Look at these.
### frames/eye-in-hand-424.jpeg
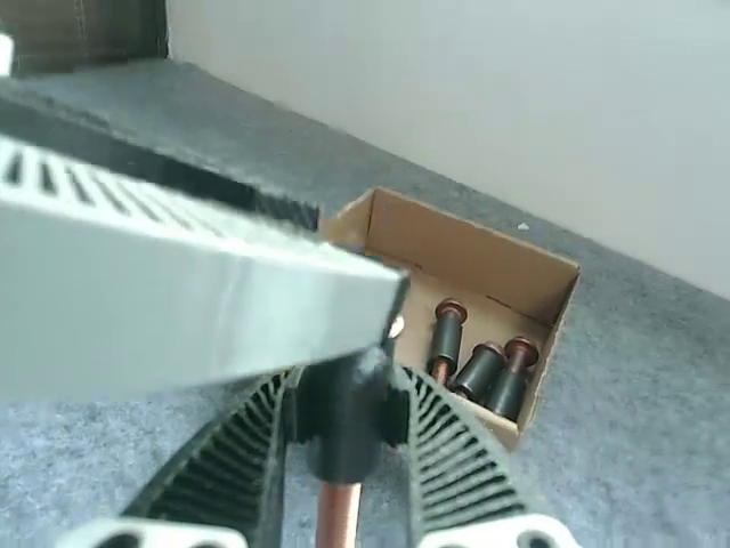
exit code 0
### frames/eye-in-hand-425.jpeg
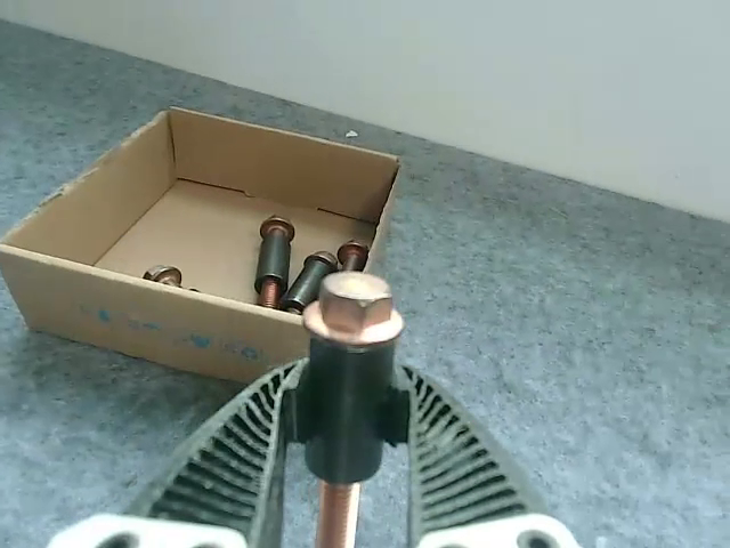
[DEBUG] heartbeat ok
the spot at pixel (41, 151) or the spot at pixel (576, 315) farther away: The spot at pixel (41, 151).
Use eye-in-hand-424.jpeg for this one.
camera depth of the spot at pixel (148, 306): 6 cm.
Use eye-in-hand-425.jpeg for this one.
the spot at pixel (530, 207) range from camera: 40 cm.
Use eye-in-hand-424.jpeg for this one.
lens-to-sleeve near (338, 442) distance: 11 cm.
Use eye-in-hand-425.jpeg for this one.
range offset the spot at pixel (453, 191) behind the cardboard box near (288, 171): 6 cm.
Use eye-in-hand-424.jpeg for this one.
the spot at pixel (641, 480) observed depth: 27 cm.
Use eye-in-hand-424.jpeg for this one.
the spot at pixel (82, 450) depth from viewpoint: 24 cm.
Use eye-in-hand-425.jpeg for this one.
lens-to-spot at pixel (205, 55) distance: 49 cm.
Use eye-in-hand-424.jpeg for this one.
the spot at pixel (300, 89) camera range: 60 cm.
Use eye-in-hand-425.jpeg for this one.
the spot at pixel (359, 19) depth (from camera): 42 cm.
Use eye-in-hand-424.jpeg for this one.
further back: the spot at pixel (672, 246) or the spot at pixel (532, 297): The spot at pixel (672, 246).
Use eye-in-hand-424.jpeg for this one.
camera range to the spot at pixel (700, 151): 39 cm.
